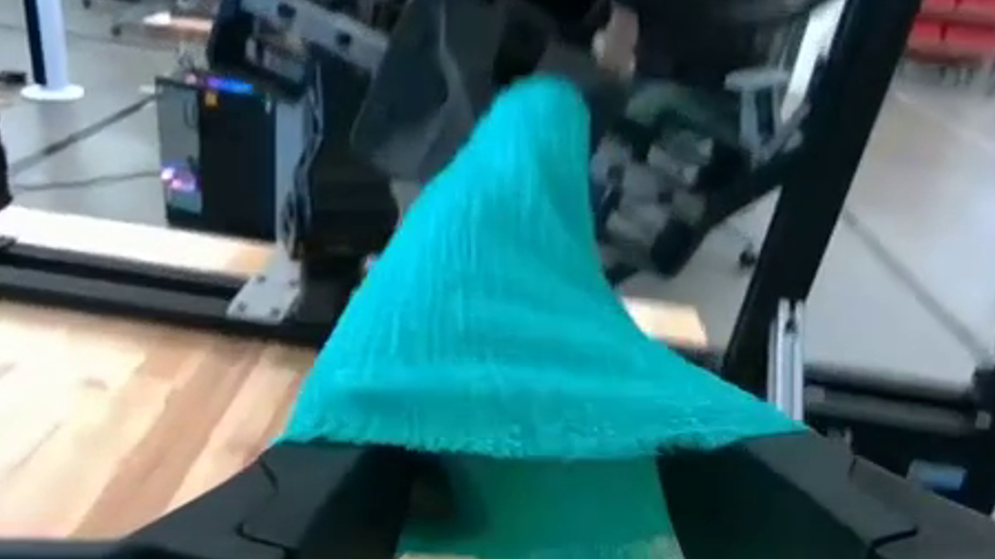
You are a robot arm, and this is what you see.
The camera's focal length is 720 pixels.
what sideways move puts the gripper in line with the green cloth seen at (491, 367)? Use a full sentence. Taken left-right from the claw, the green cloth is located 0.6cm left.
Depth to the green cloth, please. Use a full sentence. From the lens, the green cloth is about 8.7cm away.
